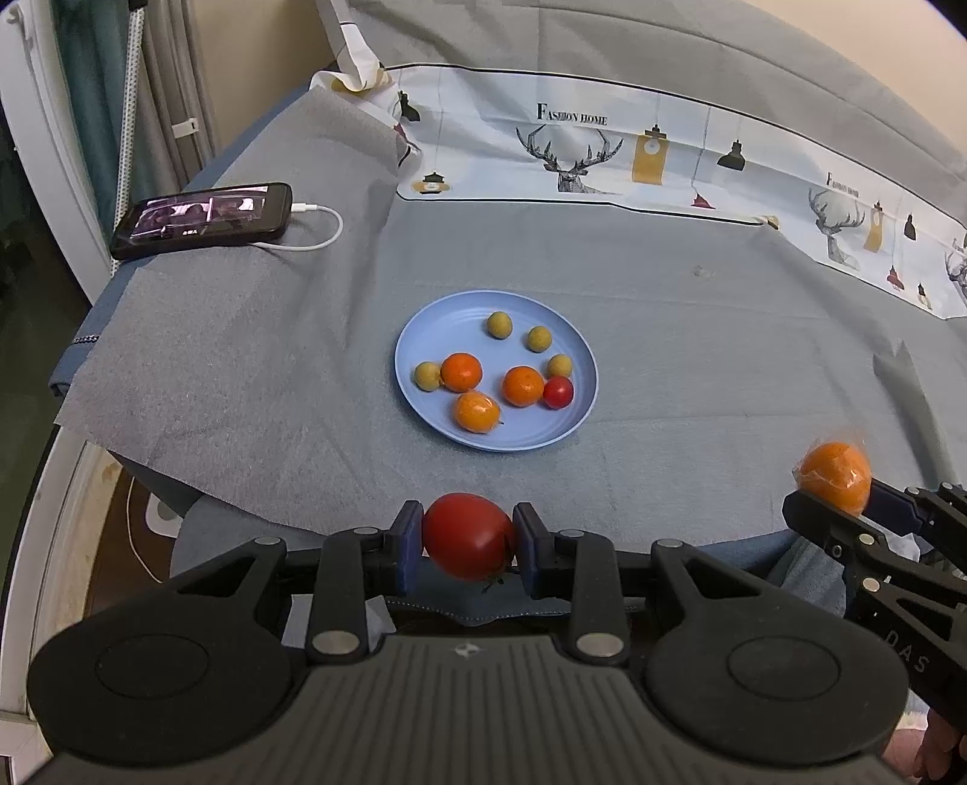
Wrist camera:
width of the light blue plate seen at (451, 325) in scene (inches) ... 8
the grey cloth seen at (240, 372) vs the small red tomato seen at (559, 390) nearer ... grey cloth
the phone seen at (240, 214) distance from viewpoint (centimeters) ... 31
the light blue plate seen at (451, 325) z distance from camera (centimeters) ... 47
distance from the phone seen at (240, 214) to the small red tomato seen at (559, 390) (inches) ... 13
